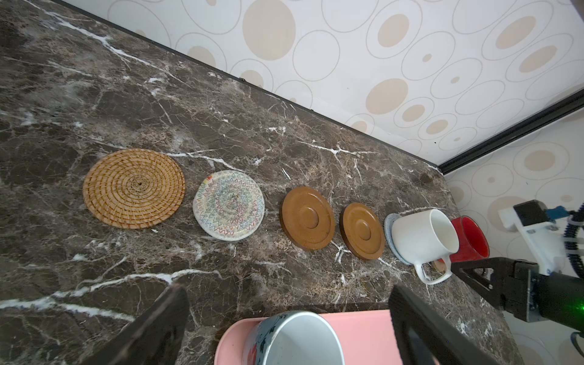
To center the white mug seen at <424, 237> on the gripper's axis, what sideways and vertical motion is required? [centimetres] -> right 26 / down 17
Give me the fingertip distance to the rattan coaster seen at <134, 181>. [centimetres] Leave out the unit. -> 27
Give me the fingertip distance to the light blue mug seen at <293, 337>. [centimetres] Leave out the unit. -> 18
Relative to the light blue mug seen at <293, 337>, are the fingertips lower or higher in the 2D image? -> higher
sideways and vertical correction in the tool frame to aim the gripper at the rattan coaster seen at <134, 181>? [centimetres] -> left 20 / down 3
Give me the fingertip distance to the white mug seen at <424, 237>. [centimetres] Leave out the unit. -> 39
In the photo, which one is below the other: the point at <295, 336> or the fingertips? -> the point at <295, 336>
